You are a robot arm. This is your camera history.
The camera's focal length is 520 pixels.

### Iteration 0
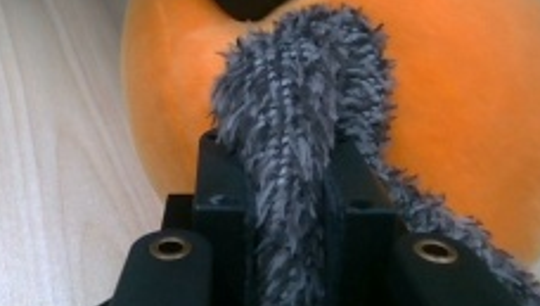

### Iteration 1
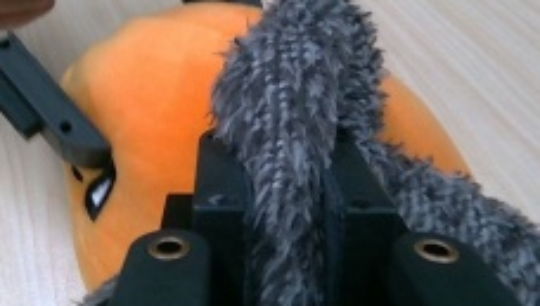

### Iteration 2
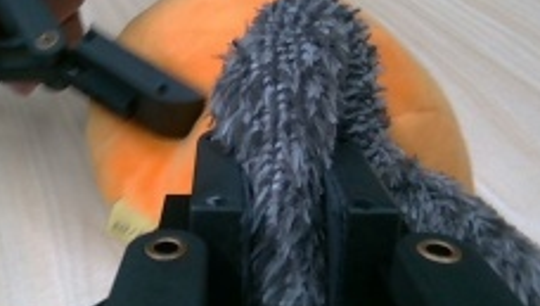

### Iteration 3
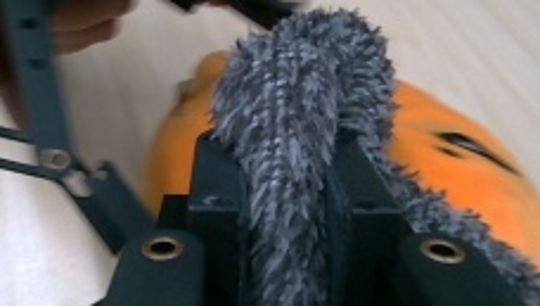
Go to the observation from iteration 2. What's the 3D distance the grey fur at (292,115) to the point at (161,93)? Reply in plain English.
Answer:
The distance from the grey fur at (292,115) to the point at (161,93) is 4.7 centimetres.
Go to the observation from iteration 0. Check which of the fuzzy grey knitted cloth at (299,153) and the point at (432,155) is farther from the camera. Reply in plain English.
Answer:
Given the fuzzy grey knitted cloth at (299,153) and the point at (432,155), the farther one from the lens is the point at (432,155).
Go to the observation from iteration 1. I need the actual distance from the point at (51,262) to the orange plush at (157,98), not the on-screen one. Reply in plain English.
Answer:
Measured in 3D, the distance from the point at (51,262) to the orange plush at (157,98) is 13.4 centimetres.
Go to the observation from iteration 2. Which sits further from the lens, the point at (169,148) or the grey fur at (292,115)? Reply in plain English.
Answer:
Of the grey fur at (292,115) and the point at (169,148), the one with the larger depth is the point at (169,148).
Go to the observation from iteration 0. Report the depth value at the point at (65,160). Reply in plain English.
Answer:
The distance from the camera to the point at (65,160) is 18.1 centimetres.
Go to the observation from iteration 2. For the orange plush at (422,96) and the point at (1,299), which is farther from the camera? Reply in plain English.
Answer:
Between the orange plush at (422,96) and the point at (1,299), the one lying at greater depth is the point at (1,299).
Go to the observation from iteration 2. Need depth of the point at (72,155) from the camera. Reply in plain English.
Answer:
Seen from the camera, the point at (72,155) lies at a depth of 26.5 centimetres.
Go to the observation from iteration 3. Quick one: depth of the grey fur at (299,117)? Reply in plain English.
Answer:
The camera is separated from the grey fur at (299,117) by 9.0 centimetres.
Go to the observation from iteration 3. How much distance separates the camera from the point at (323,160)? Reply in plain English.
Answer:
The point at (323,160) lies at roughly 8.8 centimetres from the camera.
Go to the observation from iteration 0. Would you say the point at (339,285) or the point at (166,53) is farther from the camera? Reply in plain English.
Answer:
Between the point at (339,285) and the point at (166,53), the one lying at greater depth is the point at (166,53).
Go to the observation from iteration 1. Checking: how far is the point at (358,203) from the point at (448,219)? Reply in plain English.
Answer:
The distance separating the point at (358,203) and the point at (448,219) is roughly 2.7 centimetres.
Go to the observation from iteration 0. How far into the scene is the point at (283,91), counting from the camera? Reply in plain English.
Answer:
The camera sees the point at (283,91) at a depth of 8.8 centimetres.
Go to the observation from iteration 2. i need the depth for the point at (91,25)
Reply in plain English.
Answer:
The point at (91,25) lies at roughly 34.3 centimetres from the camera.
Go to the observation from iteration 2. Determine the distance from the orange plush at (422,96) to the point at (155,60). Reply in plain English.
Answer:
distance from the orange plush at (422,96) to the point at (155,60) is roughly 6.8 centimetres
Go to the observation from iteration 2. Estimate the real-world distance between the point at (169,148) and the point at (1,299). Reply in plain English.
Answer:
The distance of the point at (169,148) from the point at (1,299) is about 14.1 centimetres.
